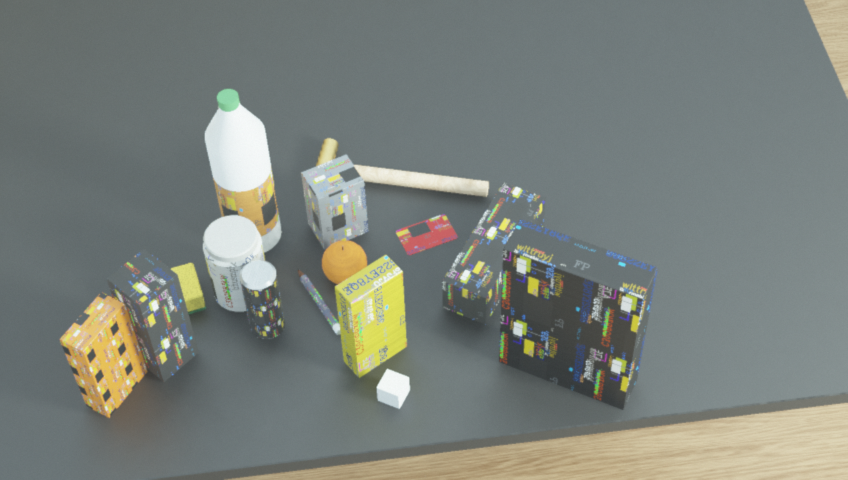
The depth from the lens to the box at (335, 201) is 2.09m.
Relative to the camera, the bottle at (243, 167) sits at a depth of 2.00m.
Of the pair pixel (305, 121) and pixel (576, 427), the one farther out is pixel (305, 121).
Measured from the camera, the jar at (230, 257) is 1.99m away.
